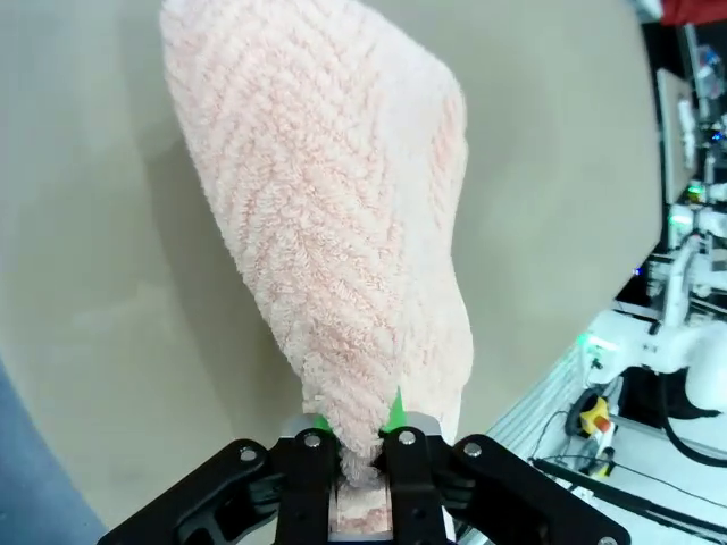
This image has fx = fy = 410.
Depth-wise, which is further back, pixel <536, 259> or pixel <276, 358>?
pixel <536, 259>

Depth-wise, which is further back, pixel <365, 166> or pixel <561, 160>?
pixel <561, 160>

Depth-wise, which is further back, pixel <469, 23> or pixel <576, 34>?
pixel <576, 34>

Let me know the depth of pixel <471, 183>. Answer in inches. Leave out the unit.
13.4

